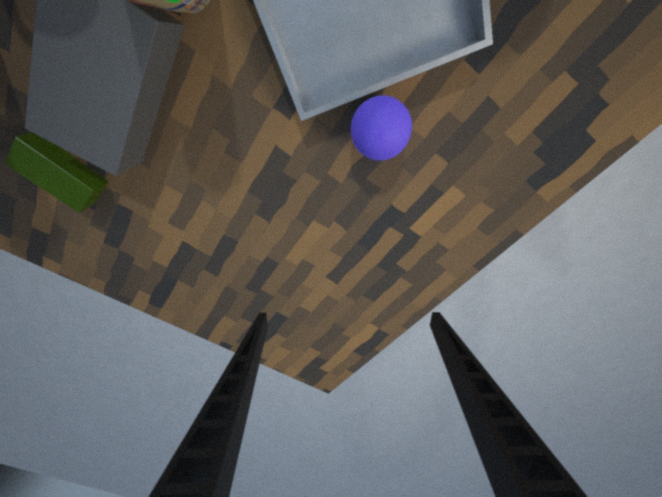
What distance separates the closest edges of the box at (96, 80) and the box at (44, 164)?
32 mm.
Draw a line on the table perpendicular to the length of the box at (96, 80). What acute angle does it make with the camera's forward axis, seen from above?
57°.
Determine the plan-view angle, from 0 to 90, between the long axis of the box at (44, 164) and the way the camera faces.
48°.
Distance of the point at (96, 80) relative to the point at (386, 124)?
239 mm.
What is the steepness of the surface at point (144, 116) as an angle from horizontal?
90°.
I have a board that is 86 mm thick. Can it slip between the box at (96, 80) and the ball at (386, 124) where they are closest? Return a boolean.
True
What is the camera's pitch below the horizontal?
57°.
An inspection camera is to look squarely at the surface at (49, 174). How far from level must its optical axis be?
90°.
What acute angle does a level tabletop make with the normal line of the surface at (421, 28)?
90°.
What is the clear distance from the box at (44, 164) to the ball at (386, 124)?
276 mm.
